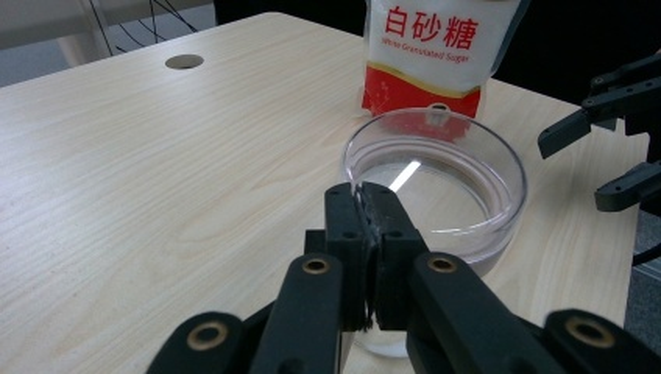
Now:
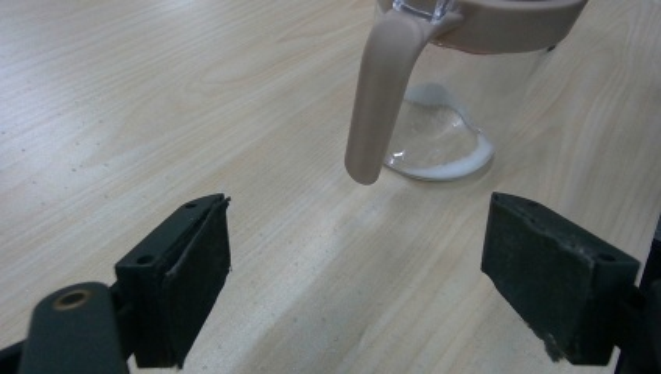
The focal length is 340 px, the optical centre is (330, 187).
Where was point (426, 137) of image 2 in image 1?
hidden
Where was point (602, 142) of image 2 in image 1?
[556, 295]
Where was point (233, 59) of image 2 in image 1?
[209, 212]
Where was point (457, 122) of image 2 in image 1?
hidden
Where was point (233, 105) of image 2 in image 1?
[207, 268]
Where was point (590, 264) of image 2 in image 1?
on the gripper
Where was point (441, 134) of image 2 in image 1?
hidden
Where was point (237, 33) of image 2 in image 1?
[216, 179]
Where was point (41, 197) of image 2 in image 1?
out of view
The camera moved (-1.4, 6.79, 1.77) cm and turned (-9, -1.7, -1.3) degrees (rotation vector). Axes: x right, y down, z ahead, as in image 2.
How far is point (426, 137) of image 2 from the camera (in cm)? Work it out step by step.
In image 1: hidden, so can't triangulate
Depth by eye: about 20.2 cm
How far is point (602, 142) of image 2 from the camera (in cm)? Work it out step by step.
In image 1: (556, 295)
Lens distortion: small
With the camera's turn undone = (556, 295) rotated by (9, 1.7, 1.3) degrees = (560, 245)
Parallax in y = 245 - 142 = 103 px
Pixels from centre = 245 - 187 = 58 px
Depth = (focal length * move down - pixels from centre * move ahead) / parallax = (340 * 6.79 - 58 * 1.77) / 103 = (2308.6 - 102.66) / 103 = 2205.94 / 103 = 21.4 cm
